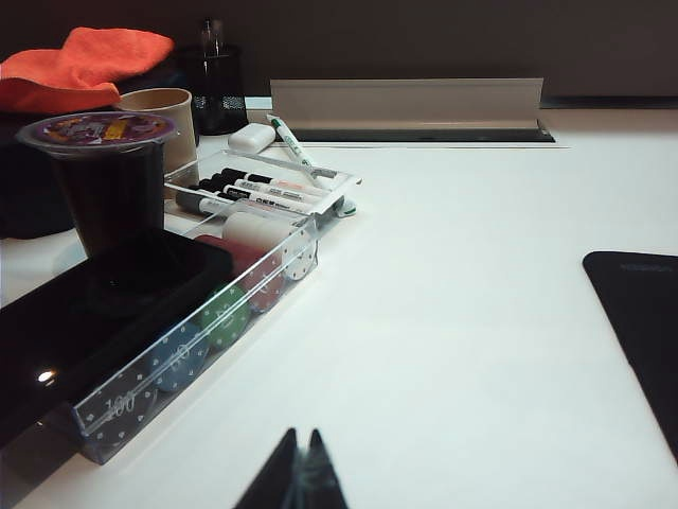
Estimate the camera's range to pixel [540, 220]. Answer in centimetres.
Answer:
43.4
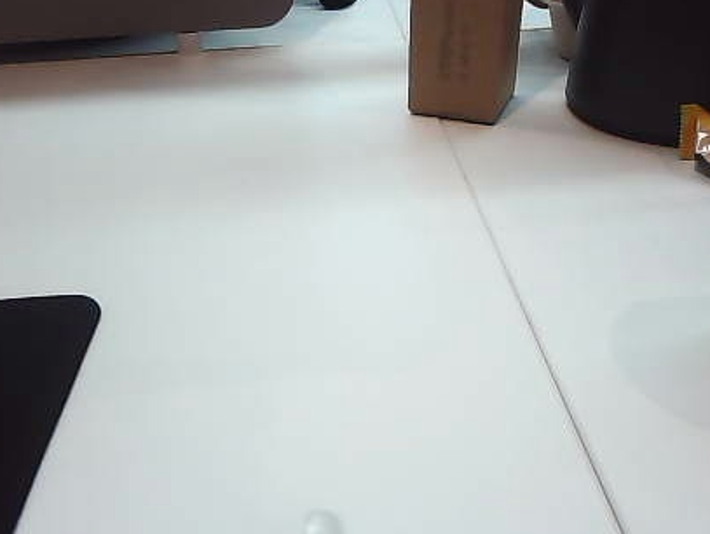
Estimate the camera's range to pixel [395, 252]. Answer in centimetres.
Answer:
42.6
